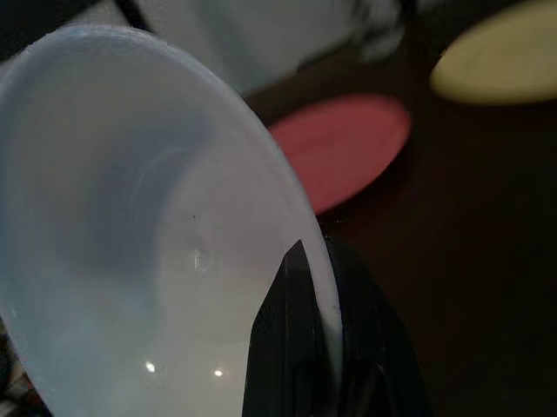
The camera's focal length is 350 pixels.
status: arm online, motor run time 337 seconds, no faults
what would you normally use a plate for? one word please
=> serving
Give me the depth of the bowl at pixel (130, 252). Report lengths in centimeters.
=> Looks like 14.9 cm.
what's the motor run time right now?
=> the motor run time is 337 seconds.
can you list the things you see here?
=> there's a white bowl, a black gripper, a red dish, a yellow dish and a dark tabletop.
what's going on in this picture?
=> a black gripper is holding the rim of a whitish bowl above a dark surface, with a red dish and a yellow dish blurred behind it.
